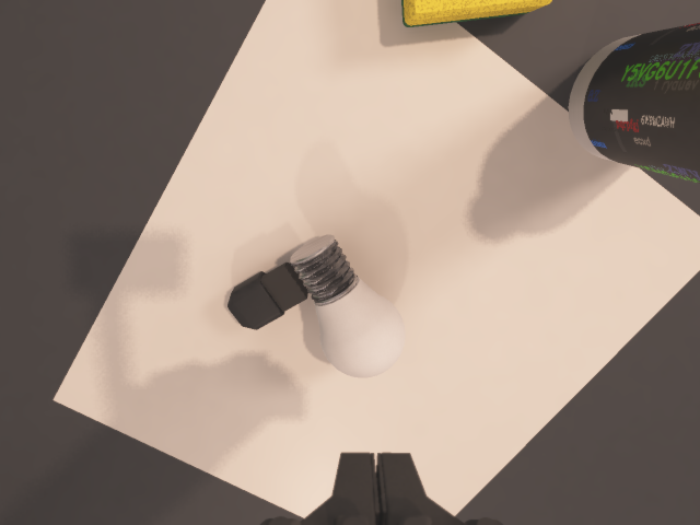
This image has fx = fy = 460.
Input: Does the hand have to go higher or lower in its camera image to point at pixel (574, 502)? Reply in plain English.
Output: For the fingers to point right at pixel (574, 502), the wrist-cam view says move down.
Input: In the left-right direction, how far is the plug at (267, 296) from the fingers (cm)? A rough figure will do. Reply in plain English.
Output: With respect to the gripper tips, the lateral displacement of the plug at (267, 296) is 5 cm left.
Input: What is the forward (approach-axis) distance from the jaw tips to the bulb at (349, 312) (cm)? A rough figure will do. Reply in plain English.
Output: The forward distance from the fingertips along the gripper's axis to the bulb at (349, 312) is 10 cm.
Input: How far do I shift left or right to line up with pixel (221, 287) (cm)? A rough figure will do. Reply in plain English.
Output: With respect to the gripper tips, the lateral displacement of pixel (221, 287) is 8 cm left.
